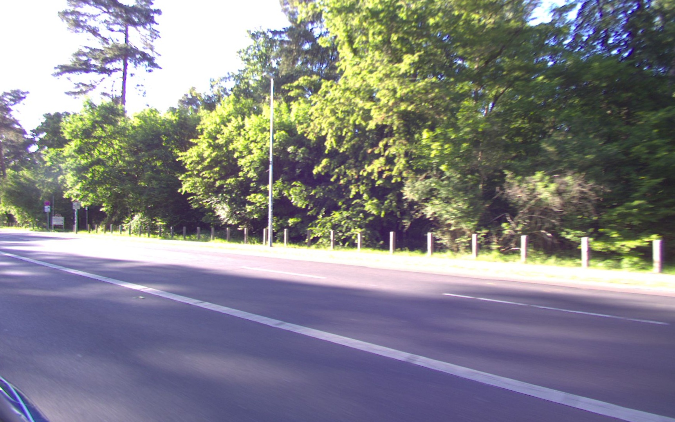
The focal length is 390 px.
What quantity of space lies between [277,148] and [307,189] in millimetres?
2656

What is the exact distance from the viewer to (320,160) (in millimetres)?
20366

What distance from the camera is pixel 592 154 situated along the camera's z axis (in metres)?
13.4

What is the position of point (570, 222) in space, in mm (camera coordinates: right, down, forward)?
(8900, 432, 15097)

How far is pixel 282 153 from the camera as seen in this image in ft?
68.2

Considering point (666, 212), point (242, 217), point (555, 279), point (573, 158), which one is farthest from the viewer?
point (242, 217)

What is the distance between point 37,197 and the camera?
5122cm

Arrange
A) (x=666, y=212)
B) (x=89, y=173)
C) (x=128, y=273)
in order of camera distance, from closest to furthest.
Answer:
(x=128, y=273)
(x=666, y=212)
(x=89, y=173)

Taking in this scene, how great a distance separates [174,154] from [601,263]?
2929 cm

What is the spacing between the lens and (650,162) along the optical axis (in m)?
13.3

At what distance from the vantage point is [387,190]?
19.1m

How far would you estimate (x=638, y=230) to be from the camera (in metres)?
13.7

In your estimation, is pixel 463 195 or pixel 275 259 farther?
pixel 463 195

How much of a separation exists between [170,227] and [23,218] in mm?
37365

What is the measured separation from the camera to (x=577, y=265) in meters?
12.9

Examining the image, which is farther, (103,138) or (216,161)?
(103,138)

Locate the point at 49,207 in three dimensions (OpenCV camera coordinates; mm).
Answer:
(-33644, -412, 45124)

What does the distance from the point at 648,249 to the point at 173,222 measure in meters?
28.1

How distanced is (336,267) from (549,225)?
7831 mm

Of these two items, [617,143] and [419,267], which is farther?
[617,143]

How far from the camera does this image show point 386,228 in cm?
2065

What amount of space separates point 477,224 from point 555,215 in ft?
10.2

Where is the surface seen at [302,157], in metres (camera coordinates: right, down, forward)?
(-1.85, -2.72, 20.43)
